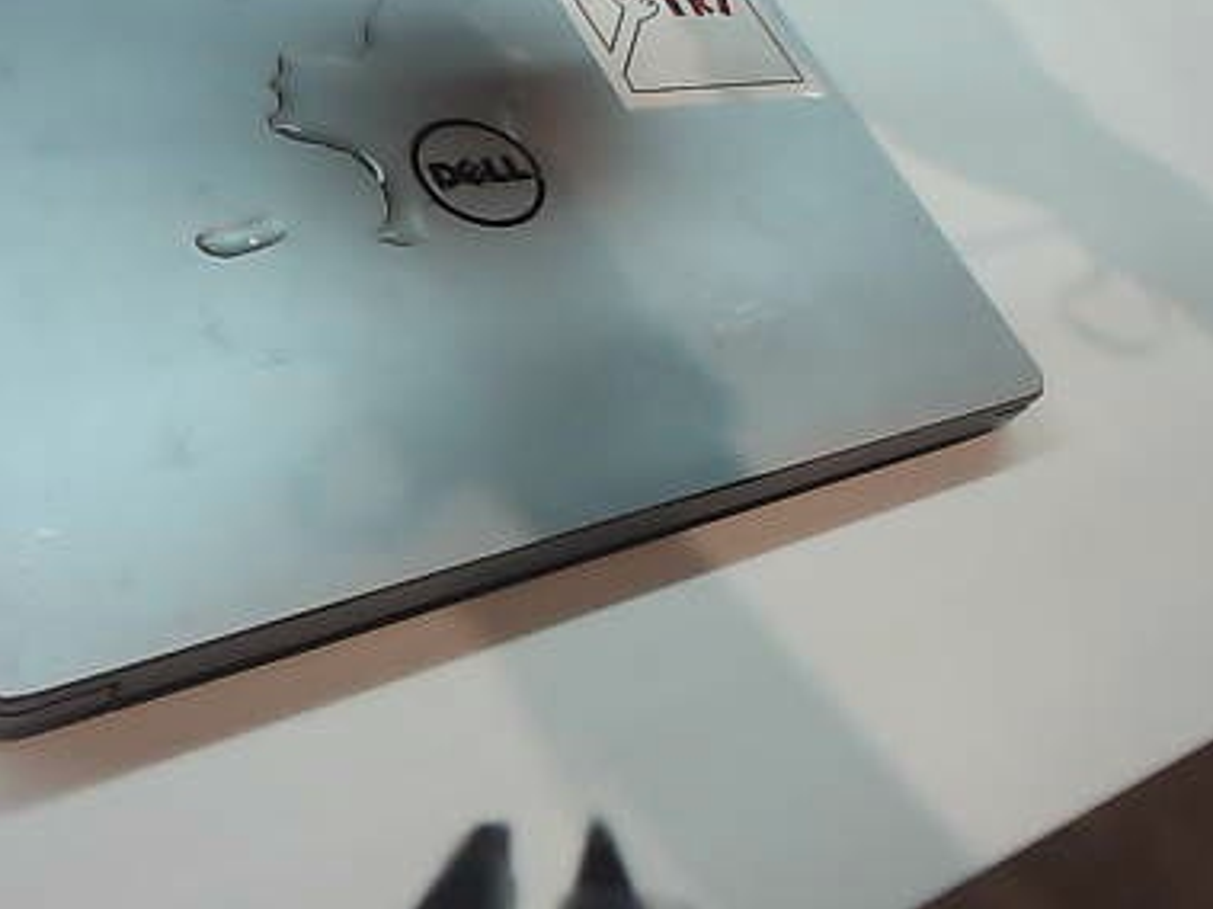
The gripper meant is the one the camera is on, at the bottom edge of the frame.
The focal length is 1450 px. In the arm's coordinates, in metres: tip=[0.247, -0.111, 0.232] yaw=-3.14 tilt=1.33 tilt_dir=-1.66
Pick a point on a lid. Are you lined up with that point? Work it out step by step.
Lid: at (276, 267)
Where the gripper would land, going straight down: below the image
Gap right in the image ≈ -0.031 m
Gap up in the image ≈ 0.224 m
Image right, in the arm's axes = (cos(yaw), sin(yaw)) = (cos(-3.14), sin(-3.14)) = (-1.000, -0.002)
Image up, in the arm's axes = (-sin(yaw), cos(yaw)) = (0.002, -1.000)
Move = gap right × image right + gap up × image up = -0.031 × (-1.000, -0.002) + 0.224 × (0.002, -1.000) = (0.031, -0.224) m
Goal = tip + move = (0.247, -0.111) + (0.031, -0.224) = (0.278, -0.335) m
Distance to move = √(0.031² + (-0.224)²) = 0.226 m
Lined up (within 0.02 m)? 0.226 ≥ 0.02, so no
